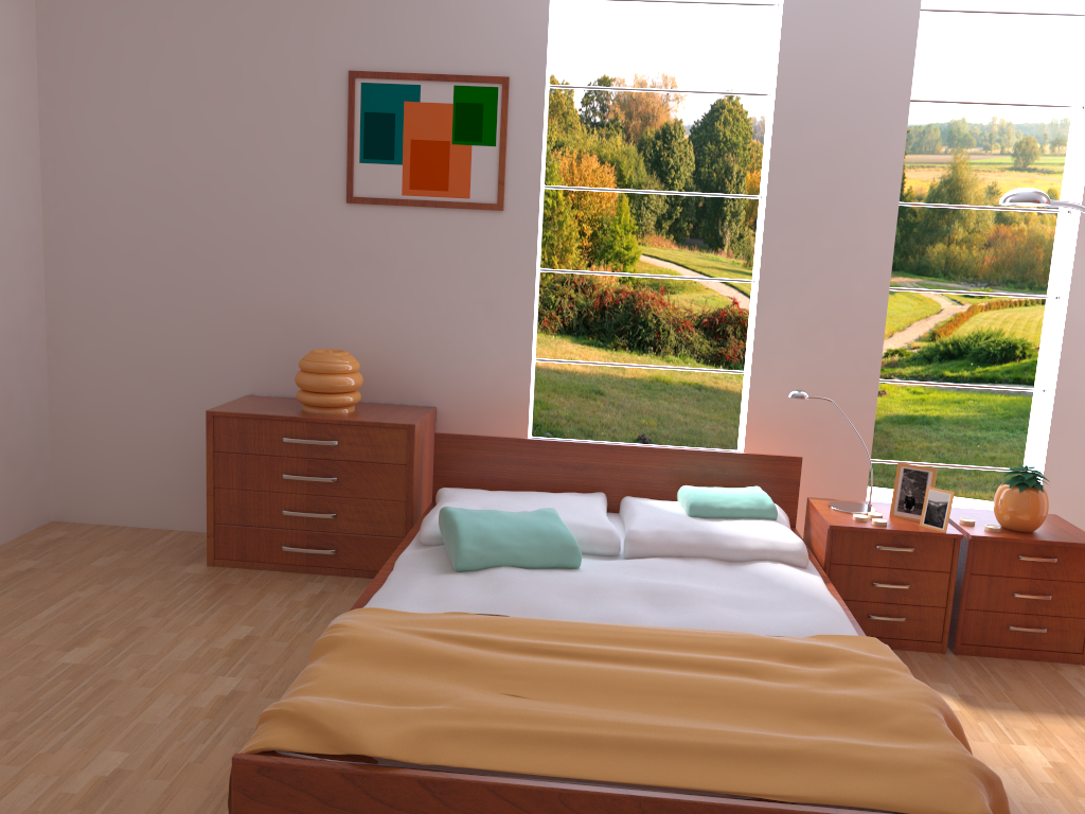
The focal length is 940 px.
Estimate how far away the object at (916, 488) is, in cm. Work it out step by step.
Edges: (918, 466), (908, 519)
Physical size ≈ 19.0 cm
Size in pixels = √((918 − 908)² + (519 − 466)²) = 54 px
Distance = focal length × physical size / size in pixels = 940 × 19.0 / 54 = 330.7 cm
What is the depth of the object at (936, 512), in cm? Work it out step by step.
Edges: (941, 490), (932, 529)
Physical size ≈ 13.6 cm
Size in pixels = √((941 − 932)² + (529 − 490)²) = 40 px
Distance = focal length × physical size / size in pixels = 940 × 13.6 / 40 = 319.6 cm
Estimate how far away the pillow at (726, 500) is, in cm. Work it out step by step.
Edges: (678, 501), (775, 503)
Physical size ≈ 34.9 cm
Size in pixels = √((775 − 678)² + (503 − 501)²) = 97 px
Distance = focal length × physical size / size in pixels = 940 × 34.9 / 97 = 338.2 cm
